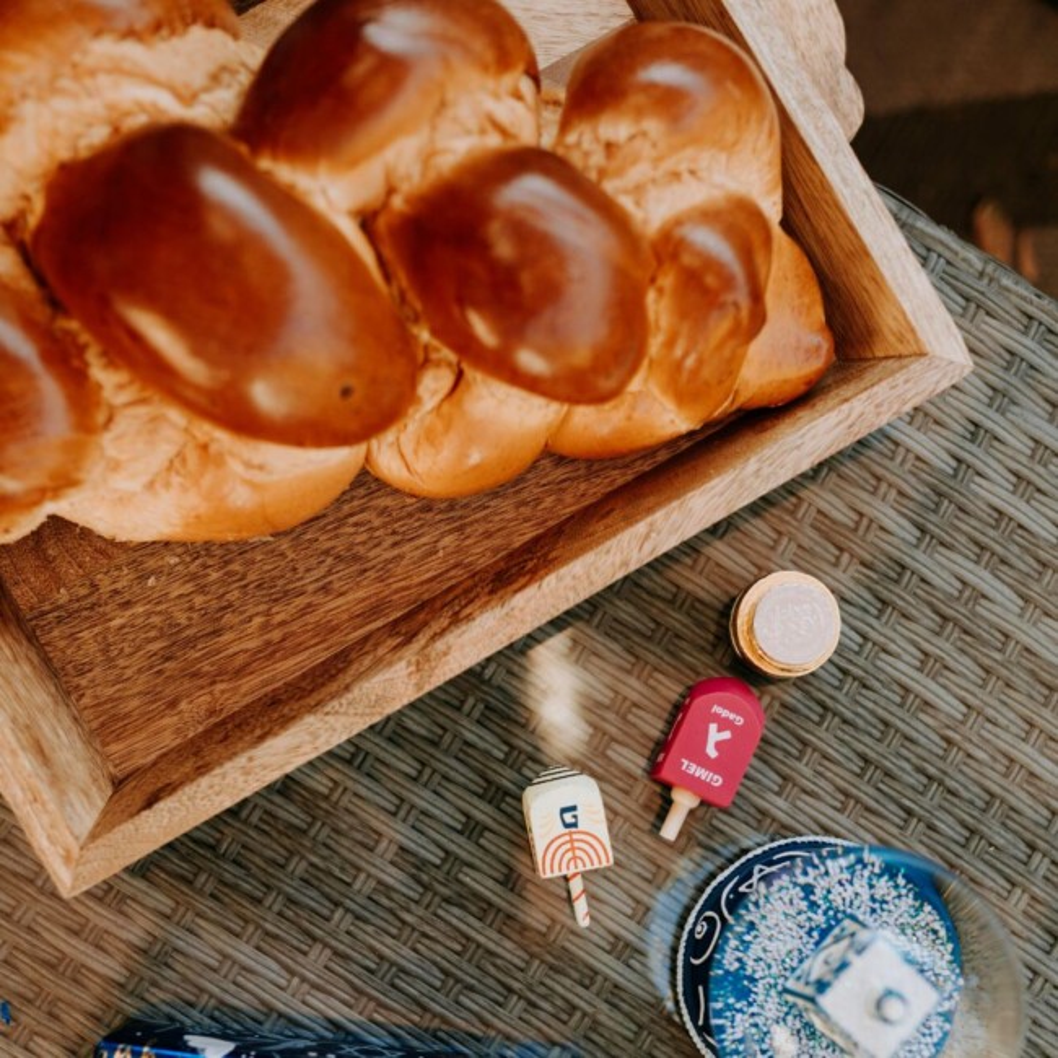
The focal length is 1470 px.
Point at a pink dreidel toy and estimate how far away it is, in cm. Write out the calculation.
Position in the image: (708, 747)
Opposite edges: (666, 840), (739, 681)
Span in pixels = sqrt((739 - 666)**2 + (840 - 681)**2) = 175 px
Physical span ~ 6.1 cm
Distance from the camera = focal length * physical span / span in pixels = 1470 * 6.1 / 175 = 51.2 cm
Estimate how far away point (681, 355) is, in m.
0.427
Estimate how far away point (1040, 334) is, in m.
0.533
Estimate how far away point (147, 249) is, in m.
0.373
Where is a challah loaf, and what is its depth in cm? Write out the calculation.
Position in the image: (697, 228)
Opposite edges: (668, 23), (716, 417)
Span in pixels = sqrt((716 - 668)**2 + (417 - 23)**2) = 397 px
Physical span ~ 11.5 cm
Distance from the camera = focal length * physical span / span in pixels = 1470 * 11.5 / 397 = 42.6 cm
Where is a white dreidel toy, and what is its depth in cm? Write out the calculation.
Position in the image: (567, 830)
Opposite edges: (555, 769), (586, 925)
Span in pixels = sqrt((586 - 555)**2 + (925 - 769)**2) = 159 px
Physical span ~ 5.6 cm
Distance from the camera = focal length * physical span / span in pixels = 1470 * 5.6 / 159 = 51.8 cm
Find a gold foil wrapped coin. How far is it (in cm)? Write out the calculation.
Position in the image: (785, 624)
Opposite edges: (731, 640), (837, 609)
Span in pixels = sqrt((837 - 731)**2 + (640 - 609)**2) = 110 px
Physical span ~ 3.9 cm
Distance from the camera = focal length * physical span / span in pixels = 1470 * 3.9 / 110 = 52.1 cm
